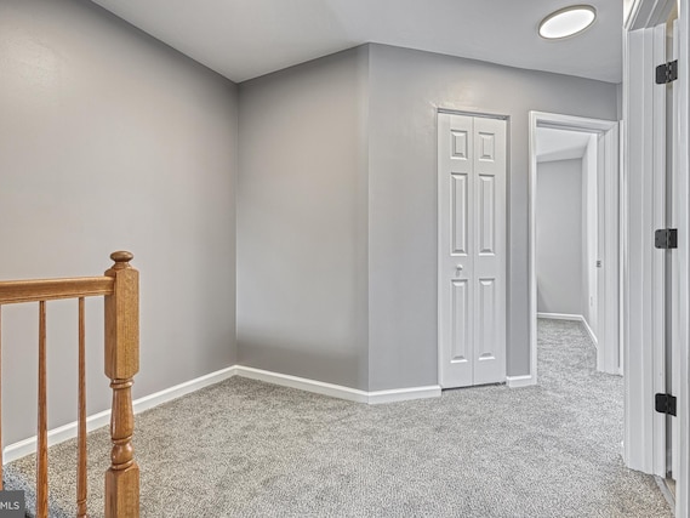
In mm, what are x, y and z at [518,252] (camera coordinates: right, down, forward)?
(1277, -45, 3161)

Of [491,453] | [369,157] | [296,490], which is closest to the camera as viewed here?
[296,490]

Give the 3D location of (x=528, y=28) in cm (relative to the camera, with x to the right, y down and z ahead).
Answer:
(112, -141, 262)

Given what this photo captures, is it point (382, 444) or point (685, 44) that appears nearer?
point (685, 44)

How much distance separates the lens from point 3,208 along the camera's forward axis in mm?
1896

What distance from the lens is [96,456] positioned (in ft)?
6.40

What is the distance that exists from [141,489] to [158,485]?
66 millimetres

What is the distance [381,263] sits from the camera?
2.86 meters

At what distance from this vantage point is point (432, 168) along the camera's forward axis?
116 inches

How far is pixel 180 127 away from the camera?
113 inches

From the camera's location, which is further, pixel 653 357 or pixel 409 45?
pixel 409 45

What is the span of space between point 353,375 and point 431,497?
1217 millimetres

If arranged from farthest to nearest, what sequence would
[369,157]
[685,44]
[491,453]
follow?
[369,157] → [491,453] → [685,44]

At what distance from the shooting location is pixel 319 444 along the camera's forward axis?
215cm

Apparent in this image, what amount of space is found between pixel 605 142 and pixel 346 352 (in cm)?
274

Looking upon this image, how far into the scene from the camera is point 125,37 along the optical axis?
2.47 m

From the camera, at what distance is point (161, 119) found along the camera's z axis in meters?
2.73

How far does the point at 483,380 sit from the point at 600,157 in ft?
7.22

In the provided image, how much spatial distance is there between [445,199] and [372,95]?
87 cm

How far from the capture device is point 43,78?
205 cm

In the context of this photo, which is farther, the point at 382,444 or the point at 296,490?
the point at 382,444

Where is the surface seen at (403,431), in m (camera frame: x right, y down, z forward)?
(0.32, 0.95, 2.33)

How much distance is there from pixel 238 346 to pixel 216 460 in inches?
57.0
